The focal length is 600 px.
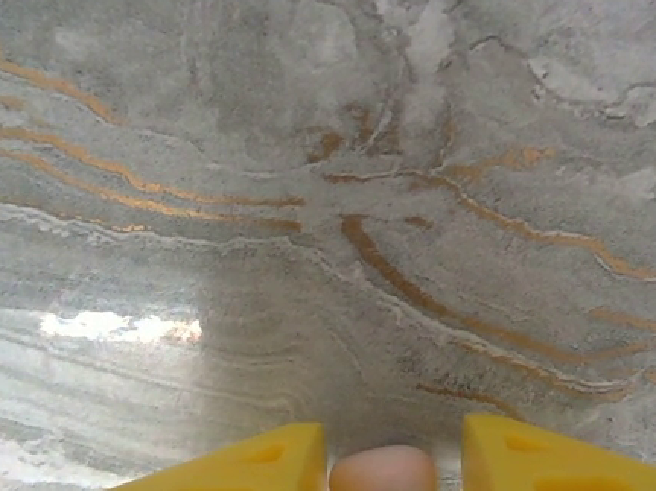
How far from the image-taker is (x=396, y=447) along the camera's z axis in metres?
0.10

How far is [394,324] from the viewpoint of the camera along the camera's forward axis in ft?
0.29

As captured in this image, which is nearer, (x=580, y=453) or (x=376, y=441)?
(x=580, y=453)

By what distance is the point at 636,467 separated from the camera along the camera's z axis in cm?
6.9

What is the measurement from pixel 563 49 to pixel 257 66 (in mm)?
40

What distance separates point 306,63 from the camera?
3.04 inches

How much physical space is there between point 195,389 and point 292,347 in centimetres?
1.7

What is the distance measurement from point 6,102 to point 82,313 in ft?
0.10

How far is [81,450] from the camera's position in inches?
3.98

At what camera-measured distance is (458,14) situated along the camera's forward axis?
0.07m

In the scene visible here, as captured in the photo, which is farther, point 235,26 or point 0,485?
point 0,485

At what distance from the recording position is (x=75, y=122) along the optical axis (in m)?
0.08

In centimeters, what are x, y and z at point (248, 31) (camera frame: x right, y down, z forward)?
(-1.0, -2.8, 7.6)

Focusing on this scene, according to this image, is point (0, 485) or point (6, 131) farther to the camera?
point (0, 485)

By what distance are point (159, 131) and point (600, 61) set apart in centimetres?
6.0

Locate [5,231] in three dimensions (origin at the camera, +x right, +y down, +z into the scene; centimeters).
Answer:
(-4.5, -0.2, 8.8)

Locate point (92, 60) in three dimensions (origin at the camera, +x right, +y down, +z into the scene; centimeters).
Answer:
(-3.0, -2.4, 7.9)

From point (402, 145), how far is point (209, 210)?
0.094 ft

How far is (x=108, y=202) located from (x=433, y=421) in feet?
0.19

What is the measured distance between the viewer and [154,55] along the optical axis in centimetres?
7.8

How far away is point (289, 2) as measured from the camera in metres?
0.07
